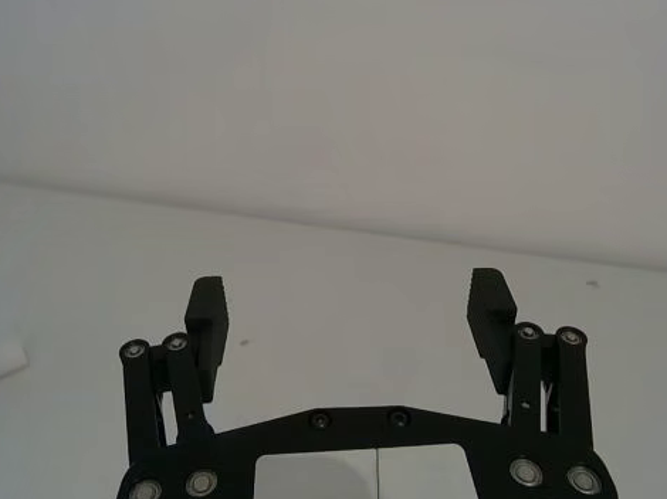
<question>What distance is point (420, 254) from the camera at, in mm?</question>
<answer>477 millimeters</answer>
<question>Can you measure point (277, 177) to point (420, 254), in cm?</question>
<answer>15.6 centimeters</answer>
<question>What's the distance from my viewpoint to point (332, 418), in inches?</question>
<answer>4.7 inches</answer>
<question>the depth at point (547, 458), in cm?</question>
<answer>11.1 centimeters</answer>
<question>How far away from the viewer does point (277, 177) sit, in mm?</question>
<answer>530 millimeters</answer>
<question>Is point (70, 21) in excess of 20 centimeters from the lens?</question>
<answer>yes</answer>
